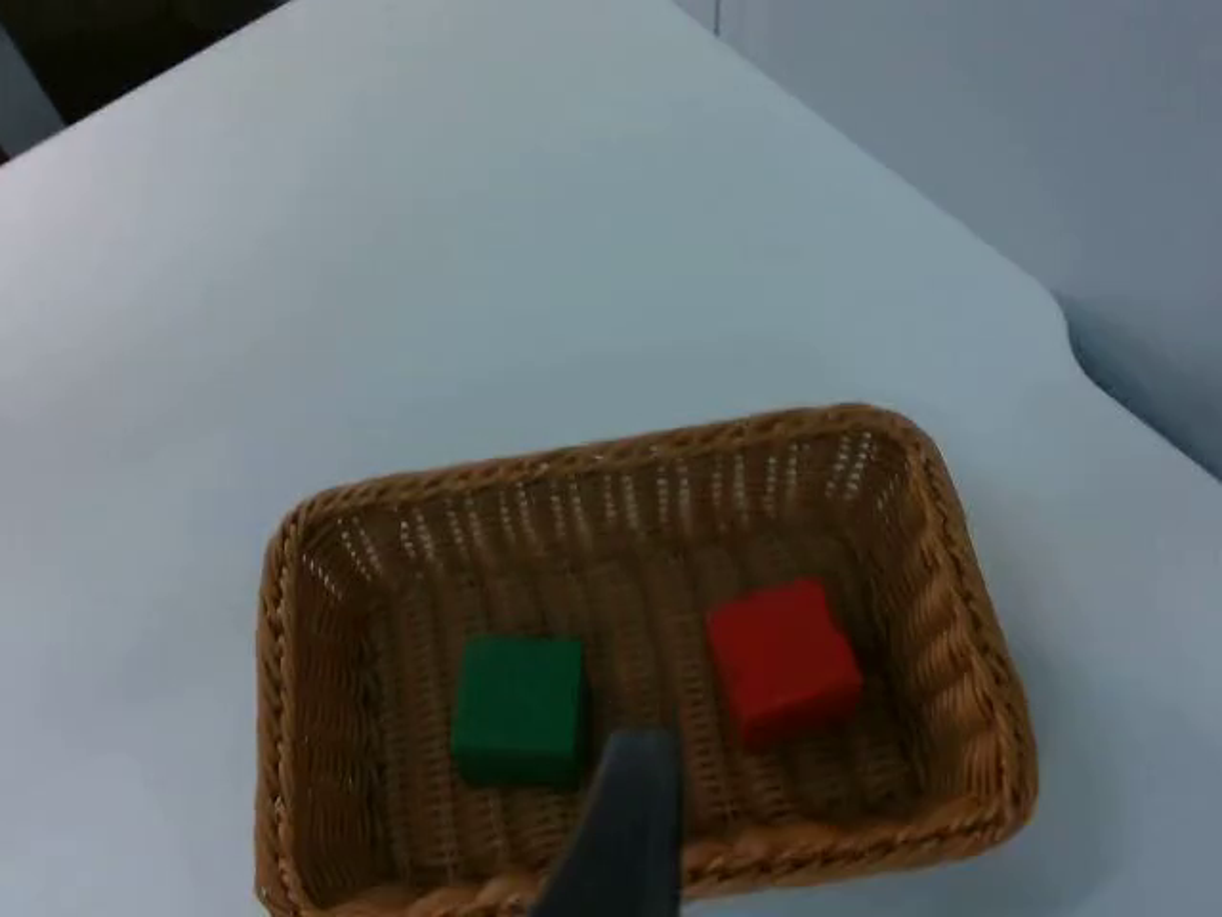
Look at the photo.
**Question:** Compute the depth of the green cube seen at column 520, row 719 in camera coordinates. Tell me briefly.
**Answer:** Maybe 0.453 meters.

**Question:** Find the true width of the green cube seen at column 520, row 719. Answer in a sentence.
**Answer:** I'd estimate 0.051 meters.

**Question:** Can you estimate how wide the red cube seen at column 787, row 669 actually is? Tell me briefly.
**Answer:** Something like 0.052 meters.

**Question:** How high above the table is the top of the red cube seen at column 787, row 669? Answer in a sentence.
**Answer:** It reaches 0.062 meters.

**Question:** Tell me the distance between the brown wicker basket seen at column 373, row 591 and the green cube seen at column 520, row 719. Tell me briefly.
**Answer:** Best guess: 0.118 meters.

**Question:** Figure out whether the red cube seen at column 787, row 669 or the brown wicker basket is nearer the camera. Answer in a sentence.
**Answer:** The red cube is closer.

